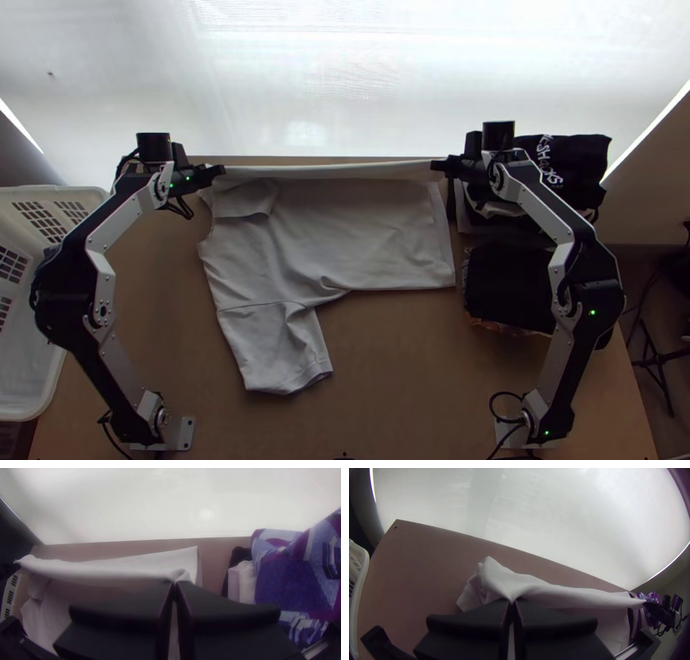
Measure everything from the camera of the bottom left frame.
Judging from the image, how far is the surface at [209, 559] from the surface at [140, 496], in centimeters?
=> 23.3 cm
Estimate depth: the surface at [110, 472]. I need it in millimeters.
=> 276 mm
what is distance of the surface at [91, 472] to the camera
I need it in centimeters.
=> 27.8 cm
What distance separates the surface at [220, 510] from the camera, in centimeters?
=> 28.0 cm
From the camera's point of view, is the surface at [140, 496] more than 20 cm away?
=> yes
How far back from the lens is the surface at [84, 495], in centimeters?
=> 35.2 cm
